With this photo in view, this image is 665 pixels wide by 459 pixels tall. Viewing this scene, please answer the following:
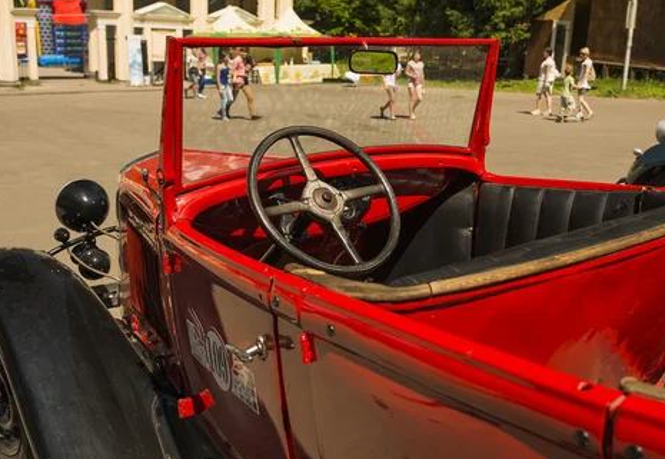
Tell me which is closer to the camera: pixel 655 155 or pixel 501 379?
pixel 501 379

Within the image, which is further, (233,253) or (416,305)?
(233,253)

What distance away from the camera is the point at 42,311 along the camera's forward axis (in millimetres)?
2765

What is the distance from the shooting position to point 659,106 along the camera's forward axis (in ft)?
68.5

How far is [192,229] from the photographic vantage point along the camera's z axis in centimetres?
244

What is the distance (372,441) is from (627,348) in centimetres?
107

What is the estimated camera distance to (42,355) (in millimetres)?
2629

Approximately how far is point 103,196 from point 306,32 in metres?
23.2

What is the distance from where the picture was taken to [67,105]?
60.8ft

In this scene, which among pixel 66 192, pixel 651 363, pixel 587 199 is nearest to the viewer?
pixel 651 363

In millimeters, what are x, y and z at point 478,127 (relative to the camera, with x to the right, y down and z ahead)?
(656, -456, 3420)

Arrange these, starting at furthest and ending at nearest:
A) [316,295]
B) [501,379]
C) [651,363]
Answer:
1. [651,363]
2. [316,295]
3. [501,379]

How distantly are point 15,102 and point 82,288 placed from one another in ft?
57.0

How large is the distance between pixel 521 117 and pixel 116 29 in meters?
13.3

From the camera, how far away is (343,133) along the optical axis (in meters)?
3.14

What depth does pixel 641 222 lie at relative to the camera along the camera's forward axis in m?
2.34

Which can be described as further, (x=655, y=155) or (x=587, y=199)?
(x=655, y=155)

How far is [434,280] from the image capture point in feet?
6.25

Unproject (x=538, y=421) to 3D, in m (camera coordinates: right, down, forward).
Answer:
(0.34, 0.32, 1.26)

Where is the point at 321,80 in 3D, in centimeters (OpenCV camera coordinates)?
(-5, -61, 310)

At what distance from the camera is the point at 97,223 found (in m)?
4.04

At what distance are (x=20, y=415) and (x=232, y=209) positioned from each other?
1027 millimetres

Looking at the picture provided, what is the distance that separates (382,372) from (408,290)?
0.24 metres
